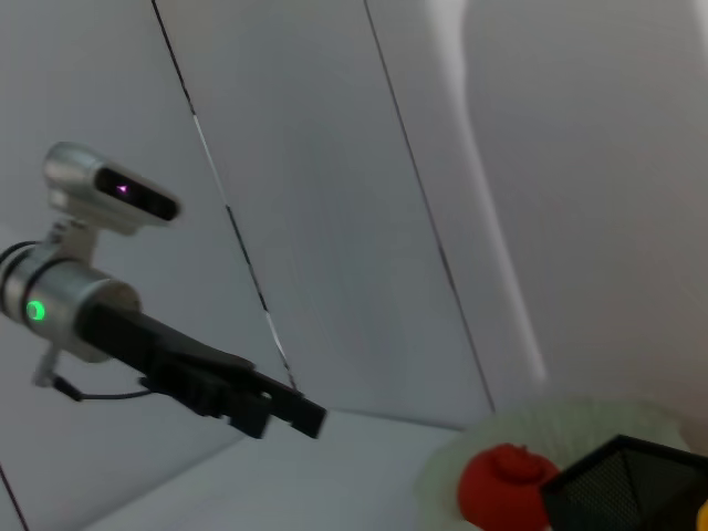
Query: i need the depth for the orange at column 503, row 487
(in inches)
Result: 19.9 inches
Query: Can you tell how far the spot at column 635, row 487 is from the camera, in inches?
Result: 16.4 inches
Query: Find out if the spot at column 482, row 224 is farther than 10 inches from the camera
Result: yes
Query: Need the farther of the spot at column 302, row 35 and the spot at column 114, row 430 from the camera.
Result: the spot at column 114, row 430
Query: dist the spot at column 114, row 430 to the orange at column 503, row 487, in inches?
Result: 23.2 inches
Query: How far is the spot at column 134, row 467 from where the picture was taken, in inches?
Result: 36.0 inches
